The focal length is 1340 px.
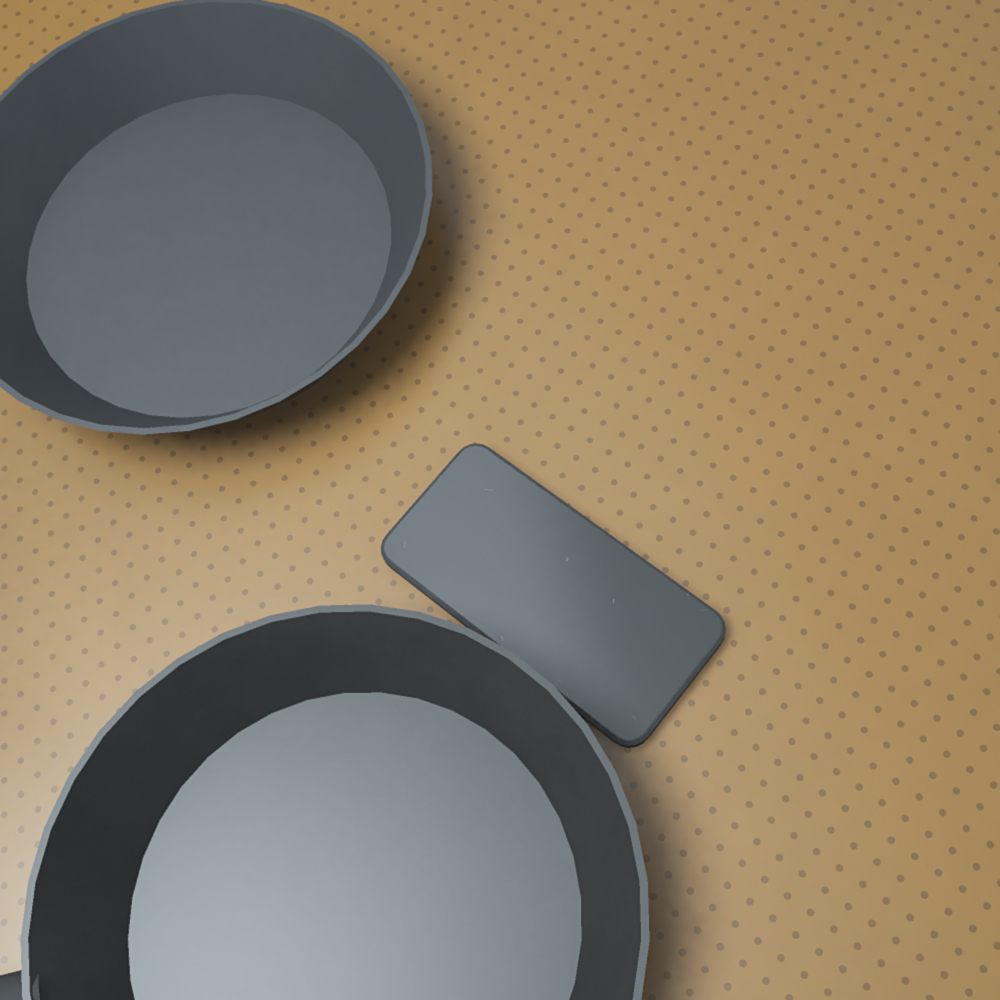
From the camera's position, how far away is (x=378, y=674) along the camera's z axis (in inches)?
22.42

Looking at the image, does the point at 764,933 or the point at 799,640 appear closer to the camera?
the point at 764,933

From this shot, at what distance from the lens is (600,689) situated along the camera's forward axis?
562 millimetres

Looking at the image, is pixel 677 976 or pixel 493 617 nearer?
pixel 677 976

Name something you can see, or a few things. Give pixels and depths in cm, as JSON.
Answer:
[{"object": "pan", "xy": [201, 213], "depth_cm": 67.7}]

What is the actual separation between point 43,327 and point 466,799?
1.035 ft

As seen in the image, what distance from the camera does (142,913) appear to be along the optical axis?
1.815ft

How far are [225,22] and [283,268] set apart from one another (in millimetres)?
133

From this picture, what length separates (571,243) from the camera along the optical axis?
652mm

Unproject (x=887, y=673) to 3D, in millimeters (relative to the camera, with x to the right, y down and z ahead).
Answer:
(161, 72, 560)

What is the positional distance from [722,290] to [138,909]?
0.377 m

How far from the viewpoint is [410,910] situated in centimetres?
54.2

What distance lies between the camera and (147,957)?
0.546 meters

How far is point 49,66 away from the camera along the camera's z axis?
67.3 cm

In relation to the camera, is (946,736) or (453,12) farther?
(453,12)

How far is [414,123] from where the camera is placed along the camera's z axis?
2.081 ft

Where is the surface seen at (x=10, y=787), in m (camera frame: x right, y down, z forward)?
(-0.212, 0.125, 0.583)

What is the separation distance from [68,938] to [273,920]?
0.080 m
